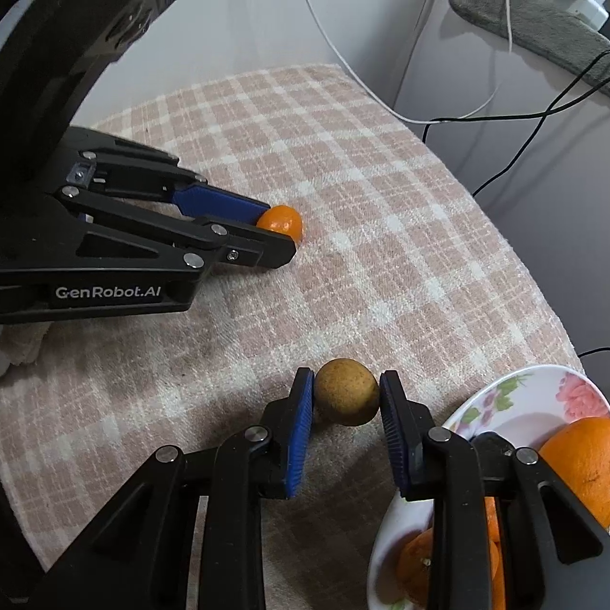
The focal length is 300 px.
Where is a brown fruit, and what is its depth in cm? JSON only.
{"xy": [345, 386], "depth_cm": 10.9}
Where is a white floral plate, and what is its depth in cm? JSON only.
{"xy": [532, 402], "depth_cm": 12.3}
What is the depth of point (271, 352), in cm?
13.7
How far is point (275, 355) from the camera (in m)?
0.137
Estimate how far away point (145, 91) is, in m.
0.197
